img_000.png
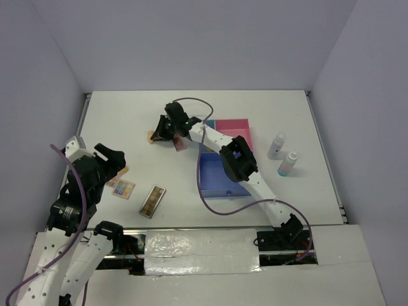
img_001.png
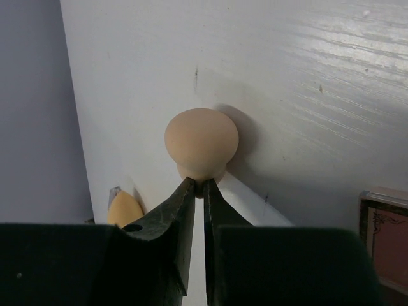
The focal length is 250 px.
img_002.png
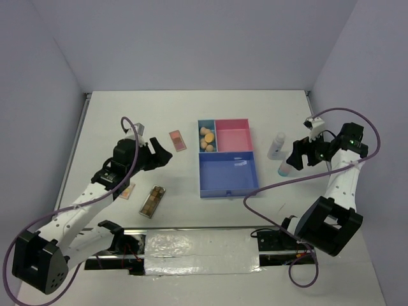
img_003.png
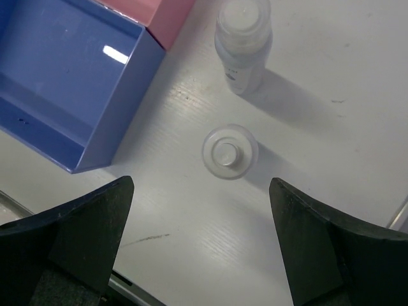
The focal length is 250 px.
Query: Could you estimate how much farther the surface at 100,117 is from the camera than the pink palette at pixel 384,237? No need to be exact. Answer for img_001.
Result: 9 inches
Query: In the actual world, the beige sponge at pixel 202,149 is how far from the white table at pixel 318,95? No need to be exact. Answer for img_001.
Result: 2 inches
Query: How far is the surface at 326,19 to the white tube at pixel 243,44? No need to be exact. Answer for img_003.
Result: 8 inches
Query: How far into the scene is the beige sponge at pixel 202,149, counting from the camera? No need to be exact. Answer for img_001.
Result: 5 inches
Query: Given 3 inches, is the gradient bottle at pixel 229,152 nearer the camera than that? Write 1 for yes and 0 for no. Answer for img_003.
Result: 0
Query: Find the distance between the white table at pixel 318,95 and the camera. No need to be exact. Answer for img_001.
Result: 4 inches
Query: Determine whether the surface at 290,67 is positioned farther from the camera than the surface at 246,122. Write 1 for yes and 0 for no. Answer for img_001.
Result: 0
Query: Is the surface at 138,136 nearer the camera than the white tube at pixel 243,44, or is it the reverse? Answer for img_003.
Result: the white tube at pixel 243,44
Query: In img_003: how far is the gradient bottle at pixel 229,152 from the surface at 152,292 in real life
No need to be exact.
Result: 10 inches
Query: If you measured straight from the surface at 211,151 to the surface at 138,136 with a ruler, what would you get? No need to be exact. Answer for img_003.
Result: 7 inches
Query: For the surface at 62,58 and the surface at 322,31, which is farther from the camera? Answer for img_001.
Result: the surface at 62,58
